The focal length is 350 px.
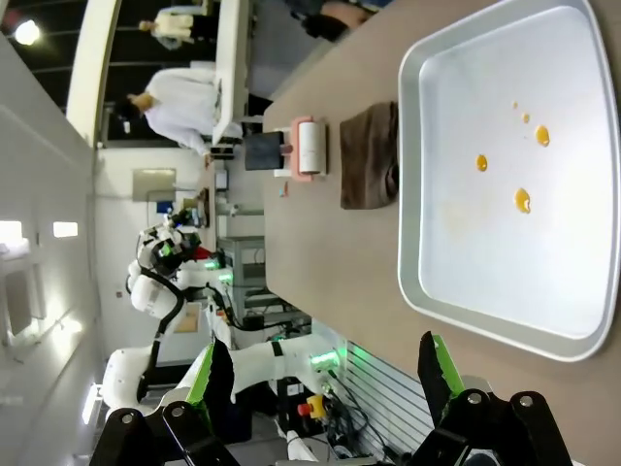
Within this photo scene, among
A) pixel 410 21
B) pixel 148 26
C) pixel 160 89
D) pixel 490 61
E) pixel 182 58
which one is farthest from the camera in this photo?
pixel 182 58

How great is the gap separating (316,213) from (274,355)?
42.0 cm

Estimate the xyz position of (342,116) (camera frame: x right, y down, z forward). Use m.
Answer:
(0.060, -0.238, 0.660)

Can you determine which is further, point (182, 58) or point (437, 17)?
point (182, 58)

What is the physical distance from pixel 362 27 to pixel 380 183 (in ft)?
1.010

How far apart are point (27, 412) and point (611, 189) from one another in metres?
3.370

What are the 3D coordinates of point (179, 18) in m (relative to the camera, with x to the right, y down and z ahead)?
(-1.869, -3.126, 4.106)

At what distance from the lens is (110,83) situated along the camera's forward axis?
18.128 ft

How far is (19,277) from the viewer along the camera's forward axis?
2340mm

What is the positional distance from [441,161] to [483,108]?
0.093 metres

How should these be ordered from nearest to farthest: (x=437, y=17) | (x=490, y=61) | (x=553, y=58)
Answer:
(x=553, y=58) < (x=490, y=61) < (x=437, y=17)

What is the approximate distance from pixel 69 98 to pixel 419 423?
6778mm

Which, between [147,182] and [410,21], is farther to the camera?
[147,182]

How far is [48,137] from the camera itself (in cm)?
312.3

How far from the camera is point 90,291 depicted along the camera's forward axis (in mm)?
4796

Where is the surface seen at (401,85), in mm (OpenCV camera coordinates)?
(124, -211, 446)

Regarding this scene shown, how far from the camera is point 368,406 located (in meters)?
0.856

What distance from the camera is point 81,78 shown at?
491.2 cm

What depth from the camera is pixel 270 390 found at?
8.842ft

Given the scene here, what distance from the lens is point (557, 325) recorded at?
0.895 feet

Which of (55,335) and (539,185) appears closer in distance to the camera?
(539,185)

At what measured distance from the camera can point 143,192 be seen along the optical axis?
18.656ft

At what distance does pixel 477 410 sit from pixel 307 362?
0.937 meters
